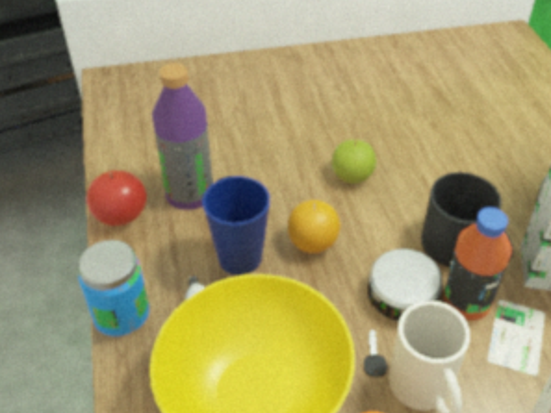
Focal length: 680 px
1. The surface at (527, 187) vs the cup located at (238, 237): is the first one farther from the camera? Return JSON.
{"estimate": true}
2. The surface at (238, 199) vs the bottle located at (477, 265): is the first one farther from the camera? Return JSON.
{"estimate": true}
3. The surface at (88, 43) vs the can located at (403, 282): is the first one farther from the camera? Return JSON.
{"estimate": true}
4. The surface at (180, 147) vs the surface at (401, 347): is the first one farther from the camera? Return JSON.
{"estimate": true}
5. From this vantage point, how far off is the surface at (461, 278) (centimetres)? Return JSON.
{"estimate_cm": 73.4}
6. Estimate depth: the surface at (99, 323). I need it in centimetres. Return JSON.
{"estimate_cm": 75.4}
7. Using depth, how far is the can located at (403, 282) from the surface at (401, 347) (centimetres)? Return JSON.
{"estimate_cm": 12.5}
